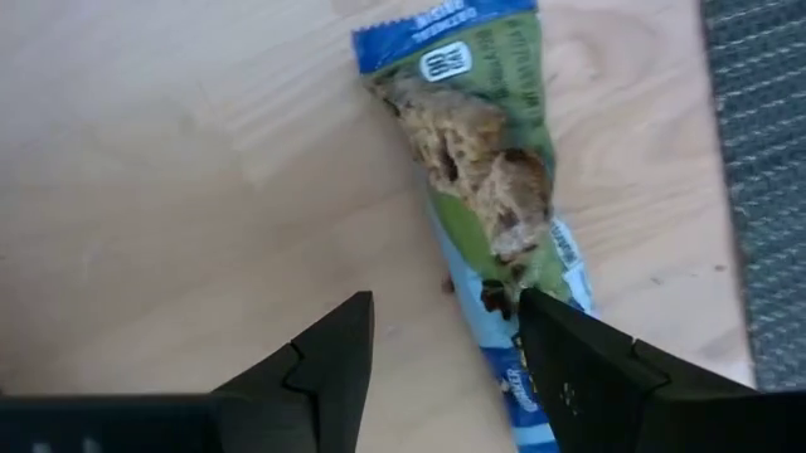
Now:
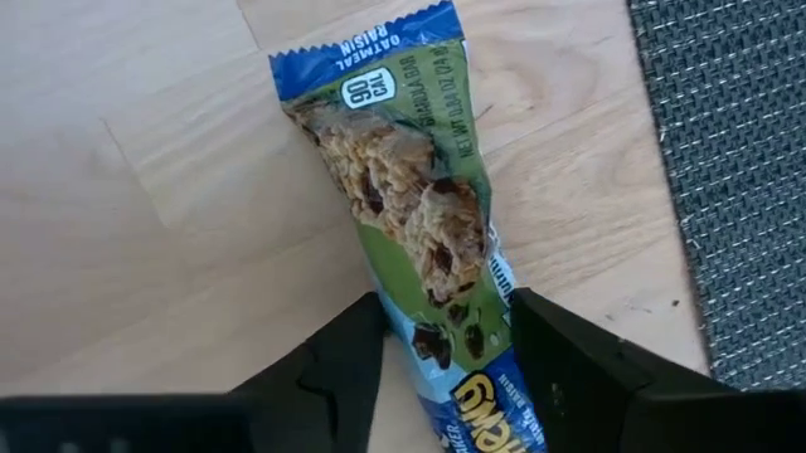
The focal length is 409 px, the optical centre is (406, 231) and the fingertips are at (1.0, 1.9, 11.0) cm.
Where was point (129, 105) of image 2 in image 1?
[220, 72]
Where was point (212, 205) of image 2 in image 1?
[294, 168]
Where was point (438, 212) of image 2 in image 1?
[508, 179]
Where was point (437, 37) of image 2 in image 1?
[513, 9]
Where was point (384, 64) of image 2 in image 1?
[462, 37]
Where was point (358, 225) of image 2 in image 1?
[432, 192]
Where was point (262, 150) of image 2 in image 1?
[339, 118]
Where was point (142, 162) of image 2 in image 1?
[236, 124]
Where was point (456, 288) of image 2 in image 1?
[521, 249]
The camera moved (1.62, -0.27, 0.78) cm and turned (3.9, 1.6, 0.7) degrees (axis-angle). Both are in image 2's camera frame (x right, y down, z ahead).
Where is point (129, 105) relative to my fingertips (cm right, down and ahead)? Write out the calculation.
Same point in image 1: (220, 72)
Lens distortion: small
Corrected for the turn = (220, 72) rotated by (-3.9, -1.6, -0.7) degrees = (209, 104)
Parallax in x = 209 − 129 = 80 px
Pixels from centre = 209 − 406 = -197 px
Depth = (focal length × move right − pixels from centre × move ahead) ÷ parallax = (409 × 1.62 − (-197) × 0.78) ÷ 80 = (662.58 − (-153.66)) ÷ 80 = 816.24 ÷ 80 = 10.2 cm
Right of the camera = (x − centre x) × depth ÷ focal length = (129 − 406) × 10.2 ÷ 409 = -6.9 cm
Down from the camera = (y − centre y) × depth ÷ focal length = (105 − 231) × 10.2 ÷ 409 = -3.1 cm
From the fingertips = (right, down, depth) − fingertips = (-6.9, -3.1, 10.2) − (1.0, 1.9, 11.0) = (-7.9, -5.0, -0.8) cm
Between the fingers? no
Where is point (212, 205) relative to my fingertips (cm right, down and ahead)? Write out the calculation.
Same point in image 1: (294, 168)
Lens distortion: small
Corrected for the turn = (294, 168) rotated by (-3.9, -1.6, -0.7) degrees = (282, 197)
Parallax in x = 282 − 212 = 70 px
Pixels from centre = 282 − 406 = -124 px
Depth = (focal length × move right − pixels from centre × move ahead) ÷ parallax = (409 × 1.62 − (-124) × 0.78) ÷ 70 = (662.58 − (-96.72)) ÷ 70 = 759.3 ÷ 70 = 10.8 cm
Right of the camera = (x − centre x) × depth ÷ focal length = (212 − 406) × 10.8 ÷ 409 = -5.1 cm
Down from the camera = (y − centre y) × depth ÷ focal length = (205 − 231) × 10.8 ÷ 409 = -0.7 cm
From the fingertips = (right, down, depth) − fingertips = (-5.1, -0.7, 10.8) − (1.0, 1.9, 11.0) = (-6.1, -2.6, -0.2) cm
Between the fingers? no
